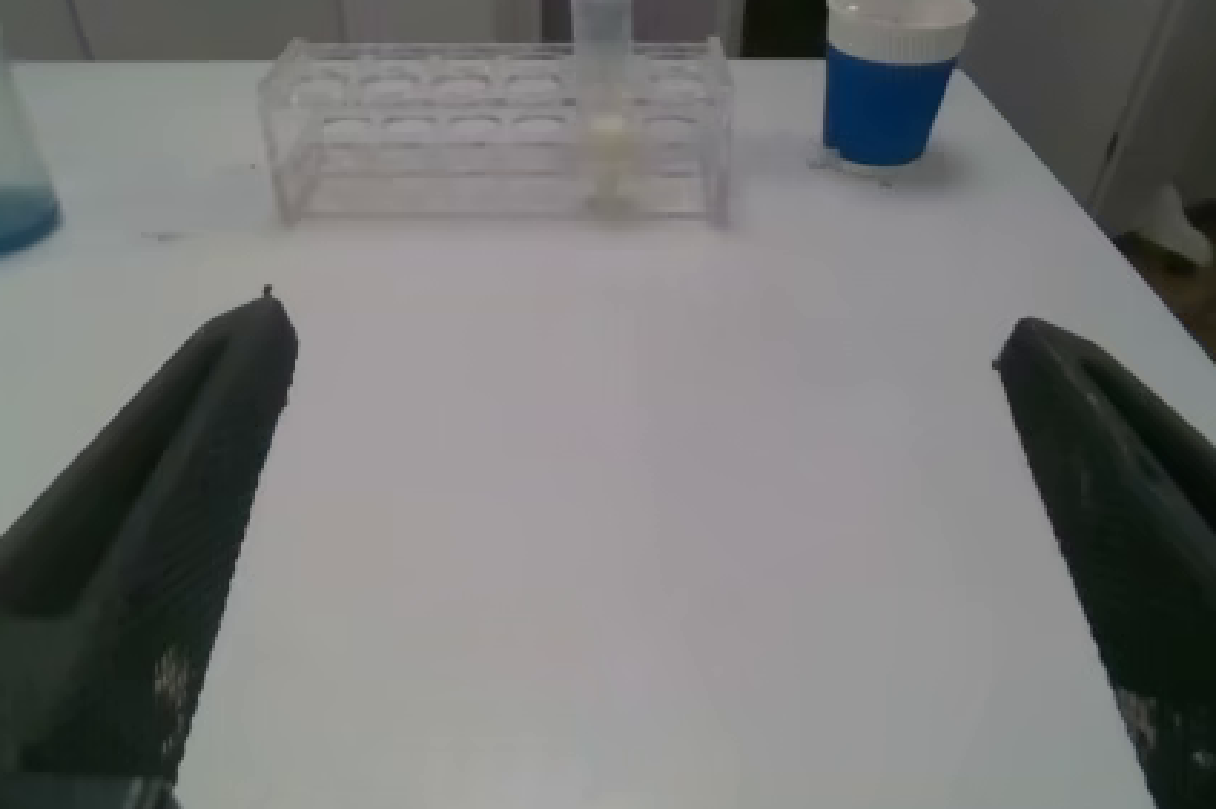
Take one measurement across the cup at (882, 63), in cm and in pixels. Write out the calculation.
True size ≈ 6.8 cm
Edge pixels: (826, 43), (944, 86)
Size in the image = √((944 − 826)² + (86 − 43)²) = 126 px
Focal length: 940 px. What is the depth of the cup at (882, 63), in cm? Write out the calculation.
Depth = focal length × true size ÷ size in the image = 940 × 6.8 ÷ 126 = 50.7 cm
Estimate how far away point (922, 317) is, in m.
0.427
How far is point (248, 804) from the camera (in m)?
0.256
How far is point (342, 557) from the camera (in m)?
0.321
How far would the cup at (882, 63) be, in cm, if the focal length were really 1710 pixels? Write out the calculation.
Depth = focal length × true size ÷ size in the image = 1710 × 6.8 ÷ 126 = 92.3 cm
